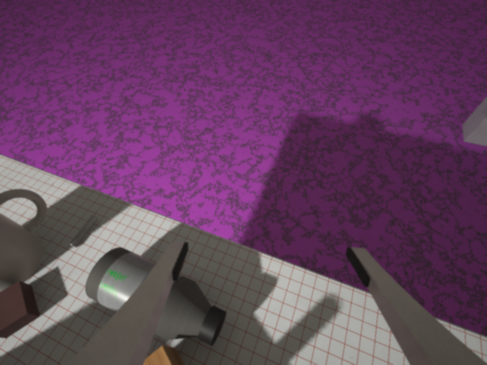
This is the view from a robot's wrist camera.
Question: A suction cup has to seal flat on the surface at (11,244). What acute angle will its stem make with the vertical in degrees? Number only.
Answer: 90

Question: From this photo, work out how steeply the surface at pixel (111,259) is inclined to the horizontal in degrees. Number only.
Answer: 21

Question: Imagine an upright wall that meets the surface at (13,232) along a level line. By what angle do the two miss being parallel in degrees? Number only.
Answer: 0

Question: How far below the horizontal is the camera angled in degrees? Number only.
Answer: 55

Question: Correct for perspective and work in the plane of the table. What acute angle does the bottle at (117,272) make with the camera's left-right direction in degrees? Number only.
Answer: 24

